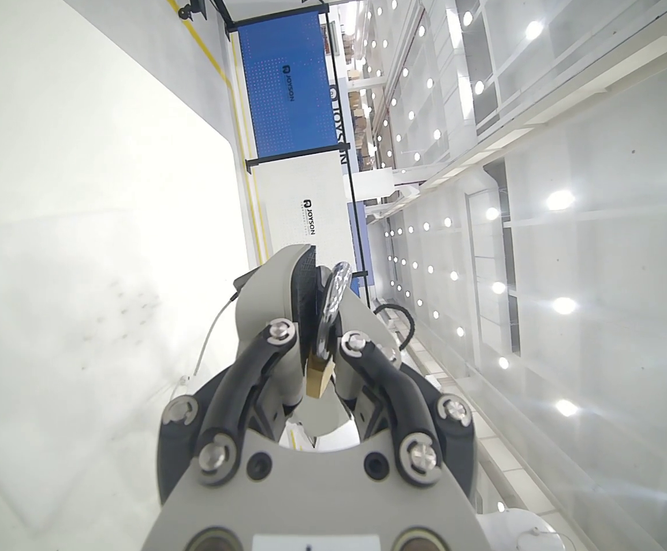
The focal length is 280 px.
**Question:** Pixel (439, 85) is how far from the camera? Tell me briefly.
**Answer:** Looks like 6.46 meters.

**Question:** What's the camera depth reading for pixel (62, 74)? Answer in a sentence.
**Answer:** Pixel (62, 74) sits about 0.21 meters away.

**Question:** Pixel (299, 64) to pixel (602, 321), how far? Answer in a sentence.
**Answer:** That's roughly 5.95 meters.

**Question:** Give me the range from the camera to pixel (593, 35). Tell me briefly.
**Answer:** 3.77 meters or so.

